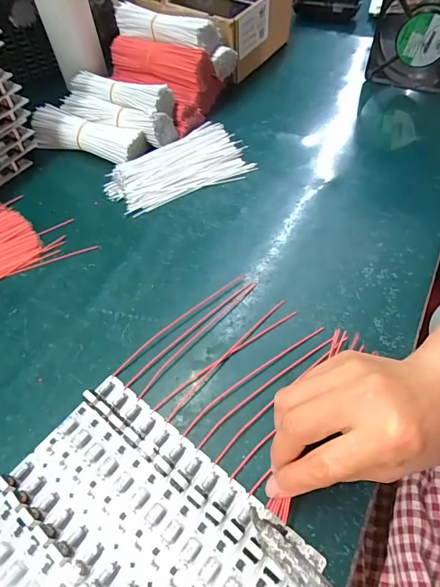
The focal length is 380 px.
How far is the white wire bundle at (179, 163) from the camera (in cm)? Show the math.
Endpoints: (113, 200), (238, 141)
True size ≈ 16.0 cm
Size in pixels = √((238 - 113)² + (200 - 141)²) = 138 px
Distance = focal length × true size / size in pixels = 380 × 16.0 / 138 = 44.1 cm
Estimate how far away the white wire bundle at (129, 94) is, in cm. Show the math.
Endpoints: (70, 83), (175, 102)
True size ≈ 13.3 cm
Size in pixels = √((175 - 70)² + (102 - 83)²) = 107 px
Distance = focal length × true size / size in pixels = 380 × 13.3 / 107 = 47.2 cm
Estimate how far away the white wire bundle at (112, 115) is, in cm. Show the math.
Endpoints: (69, 94), (178, 139)
True size ≈ 14.7 cm
Size in pixels = √((178 - 69)² + (139 - 94)²) = 118 px
Distance = focal length × true size / size in pixels = 380 × 14.7 / 118 = 47.3 cm
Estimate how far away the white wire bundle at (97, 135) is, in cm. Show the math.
Endpoints: (31, 120), (144, 153)
True size ≈ 14.6 cm
Size in pixels = √((144 - 31)² + (153 - 120)²) = 118 px
Distance = focal length × true size / size in pixels = 380 × 14.6 / 118 = 47.0 cm
